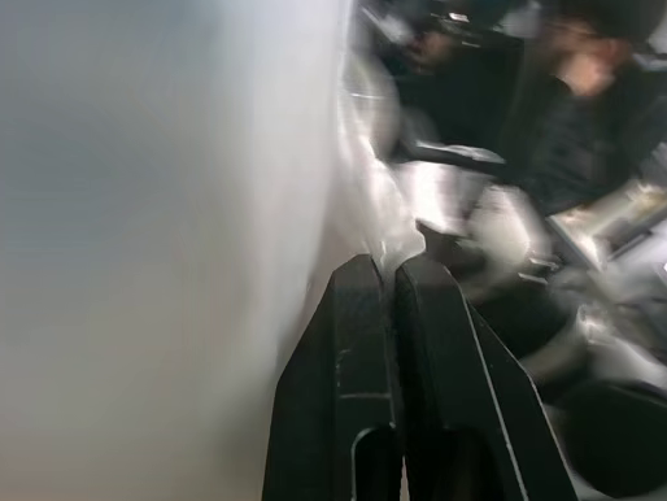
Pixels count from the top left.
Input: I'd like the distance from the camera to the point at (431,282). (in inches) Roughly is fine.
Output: Approximately 3in.
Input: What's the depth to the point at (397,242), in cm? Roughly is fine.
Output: Approximately 9cm.
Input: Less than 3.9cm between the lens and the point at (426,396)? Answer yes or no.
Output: No.
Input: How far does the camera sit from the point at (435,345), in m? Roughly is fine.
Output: Approximately 0.07m.
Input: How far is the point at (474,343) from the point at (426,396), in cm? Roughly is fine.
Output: Approximately 1cm.
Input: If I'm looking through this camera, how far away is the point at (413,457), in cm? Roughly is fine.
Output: Approximately 7cm.
